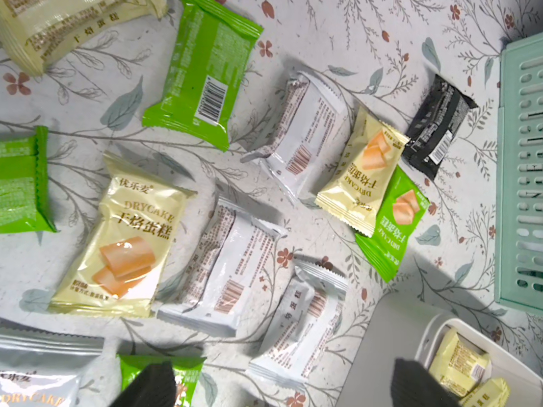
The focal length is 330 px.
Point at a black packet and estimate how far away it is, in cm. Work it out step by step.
Pixel: (447, 105)
Edges: (415, 116), (452, 138)
Size in the image = √((452 - 415)² + (138 - 116)²) = 43 px
Physical size ≈ 3.8 cm
Distance = focal length · physical size / size in the image = 330 · 3.8 / 43 = 29.2 cm
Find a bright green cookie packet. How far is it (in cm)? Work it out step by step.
Pixel: (404, 205)
Edges: (370, 262), (417, 187)
Size in the image = √((417 - 370)² + (262 - 187)²) = 89 px
Physical size ≈ 7.5 cm
Distance = focal length · physical size / size in the image = 330 · 7.5 / 89 = 27.8 cm
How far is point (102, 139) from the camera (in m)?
0.193
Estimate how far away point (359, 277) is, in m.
0.278
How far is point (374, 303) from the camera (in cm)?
28.5
